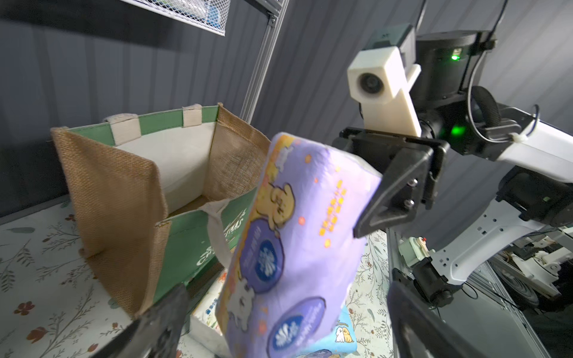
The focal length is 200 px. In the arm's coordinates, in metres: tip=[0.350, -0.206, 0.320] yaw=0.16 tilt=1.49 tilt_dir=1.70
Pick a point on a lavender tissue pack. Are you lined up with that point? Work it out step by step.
Lavender tissue pack: at (297, 255)
Going straight down, the gripper lands at: (266, 323)
Offset right in the image ≈ 0.005 m
Offset up in the image ≈ 0.017 m
Image right, in the arm's axes = (cos(yaw), sin(yaw)) = (cos(0.16), sin(0.16)) = (0.987, 0.159)
Image up, in the arm's axes = (-sin(yaw), cos(yaw)) = (-0.159, 0.987)
Move = offset right · image right + offset up · image up = 0.005 · (0.987, 0.159) + 0.017 · (-0.159, 0.987) = (0.002, 0.018) m
Target = tip + move = (0.350, -0.206) + (0.002, 0.018) = (0.352, -0.188) m
Length of the move = √(0.002² + 0.018²) = 0.018 m
Lined up (within 0.02 m)? 0.018 < 0.02, so yes
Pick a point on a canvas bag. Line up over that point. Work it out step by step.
Canvas bag: at (124, 225)
Going straight down, the gripper lands at: (266, 323)
Offset right in the image ≈ -0.177 m
Offset up in the image ≈ 0.157 m
Image right, in the arm's axes = (cos(yaw), sin(yaw)) = (cos(0.16), sin(0.16)) = (0.987, 0.159)
Image up, in the arm's axes = (-sin(yaw), cos(yaw)) = (-0.159, 0.987)
Move = offset right · image right + offset up · image up = -0.177 · (0.987, 0.159) + 0.157 · (-0.159, 0.987) = (-0.200, 0.127) m
Target = tip + move = (0.350, -0.206) + (-0.200, 0.127) = (0.150, -0.079) m
Length of the move = √((-0.200)² + 0.127²) = 0.237 m
Lined up already (within 0.02 m)? 0.237 ≥ 0.02, so no
